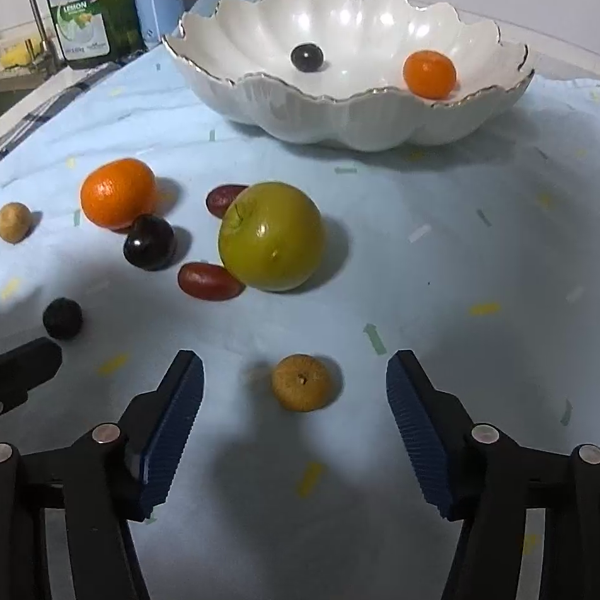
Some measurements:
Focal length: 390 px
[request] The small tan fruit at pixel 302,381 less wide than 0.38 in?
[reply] No
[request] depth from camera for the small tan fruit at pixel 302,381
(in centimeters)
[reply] About 13.7 cm
